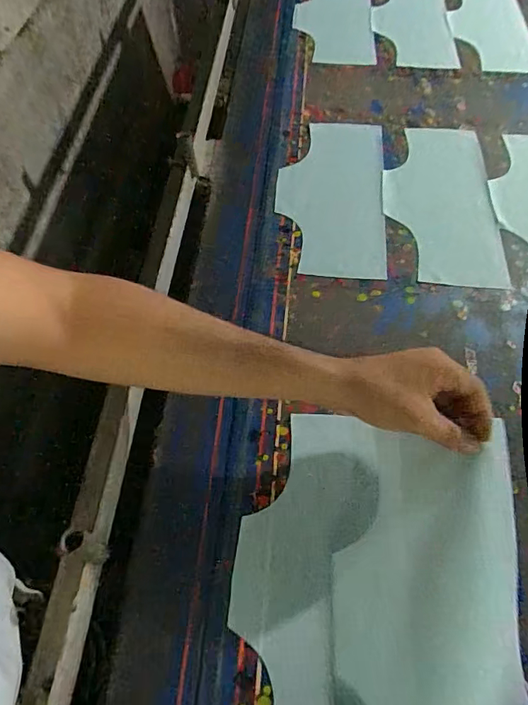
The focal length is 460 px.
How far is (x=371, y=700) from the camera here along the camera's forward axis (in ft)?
1.17

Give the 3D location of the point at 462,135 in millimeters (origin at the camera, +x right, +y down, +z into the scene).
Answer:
(318, -348, 739)

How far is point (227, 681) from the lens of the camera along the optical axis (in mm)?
377

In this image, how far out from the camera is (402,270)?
1.956 ft

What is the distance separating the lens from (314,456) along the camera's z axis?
466 millimetres

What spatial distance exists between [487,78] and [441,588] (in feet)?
2.90

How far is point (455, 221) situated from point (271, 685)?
59.1 cm

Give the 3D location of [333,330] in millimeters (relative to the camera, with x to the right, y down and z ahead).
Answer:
(84, -26, 555)

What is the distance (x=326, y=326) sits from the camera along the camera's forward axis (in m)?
0.56

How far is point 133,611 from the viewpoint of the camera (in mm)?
401

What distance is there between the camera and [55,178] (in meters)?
1.24

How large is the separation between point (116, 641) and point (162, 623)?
0.130ft

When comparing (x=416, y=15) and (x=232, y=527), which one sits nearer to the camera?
(x=232, y=527)

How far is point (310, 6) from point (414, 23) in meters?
0.23

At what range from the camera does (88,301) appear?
14.03 inches

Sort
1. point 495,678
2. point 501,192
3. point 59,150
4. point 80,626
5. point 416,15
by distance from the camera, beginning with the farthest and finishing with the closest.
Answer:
point 59,150, point 416,15, point 501,192, point 80,626, point 495,678

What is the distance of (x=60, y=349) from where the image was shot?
34.2 centimetres

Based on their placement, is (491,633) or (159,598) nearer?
(491,633)

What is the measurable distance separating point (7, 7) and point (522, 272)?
1.14m

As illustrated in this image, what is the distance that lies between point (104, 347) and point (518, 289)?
1.663ft

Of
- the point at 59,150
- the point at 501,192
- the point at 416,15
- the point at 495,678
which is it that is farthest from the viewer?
the point at 59,150

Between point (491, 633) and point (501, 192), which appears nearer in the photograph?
point (491, 633)

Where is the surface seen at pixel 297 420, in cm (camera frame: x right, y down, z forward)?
(3.5, 7.2, 48.5)
